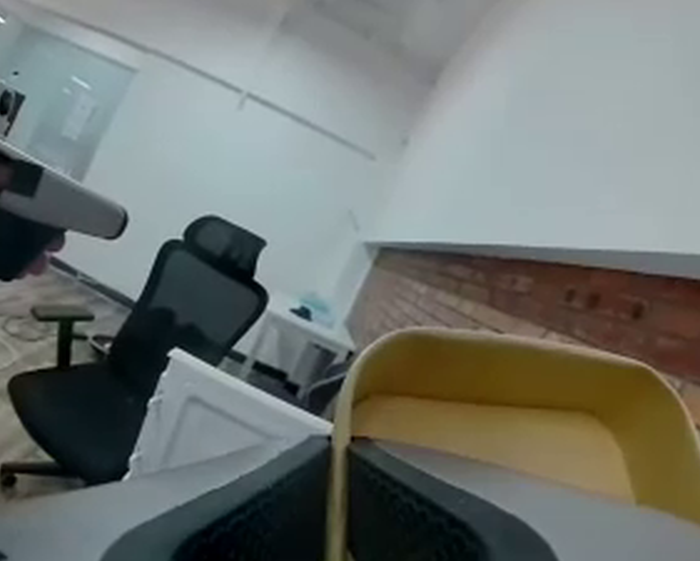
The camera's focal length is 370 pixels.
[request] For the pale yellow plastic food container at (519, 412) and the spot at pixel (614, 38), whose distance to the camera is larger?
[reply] The spot at pixel (614, 38) is more distant.
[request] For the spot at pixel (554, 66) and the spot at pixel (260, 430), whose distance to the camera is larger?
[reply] The spot at pixel (554, 66) is more distant.
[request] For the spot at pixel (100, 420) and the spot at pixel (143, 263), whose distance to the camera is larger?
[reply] The spot at pixel (143, 263) is more distant.
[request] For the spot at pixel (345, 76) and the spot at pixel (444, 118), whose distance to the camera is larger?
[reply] The spot at pixel (345, 76) is more distant.
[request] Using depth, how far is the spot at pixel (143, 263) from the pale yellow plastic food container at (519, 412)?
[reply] 336.9 cm or so.
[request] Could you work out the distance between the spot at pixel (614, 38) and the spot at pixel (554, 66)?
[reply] ~28.3 cm
